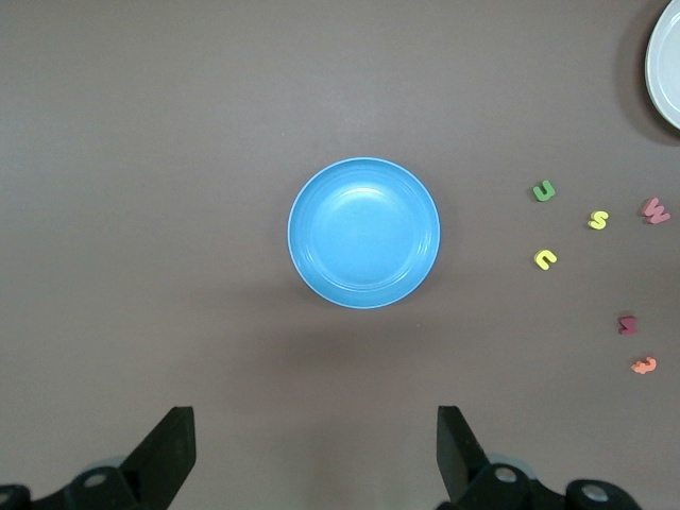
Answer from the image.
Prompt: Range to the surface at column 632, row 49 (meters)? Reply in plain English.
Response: Measured from the camera, the surface at column 632, row 49 is 0.517 meters away.

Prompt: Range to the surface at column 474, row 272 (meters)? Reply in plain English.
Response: Measured from the camera, the surface at column 474, row 272 is 0.567 meters away.

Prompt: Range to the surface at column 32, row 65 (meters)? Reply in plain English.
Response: Measured from the camera, the surface at column 32, row 65 is 0.522 meters away.

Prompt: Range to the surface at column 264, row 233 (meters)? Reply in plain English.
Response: Measured from the camera, the surface at column 264, row 233 is 0.559 meters away.

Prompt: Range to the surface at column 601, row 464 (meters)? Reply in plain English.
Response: Measured from the camera, the surface at column 601, row 464 is 0.617 meters away.

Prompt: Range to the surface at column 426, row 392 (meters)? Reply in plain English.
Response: Measured from the camera, the surface at column 426, row 392 is 0.598 meters away.

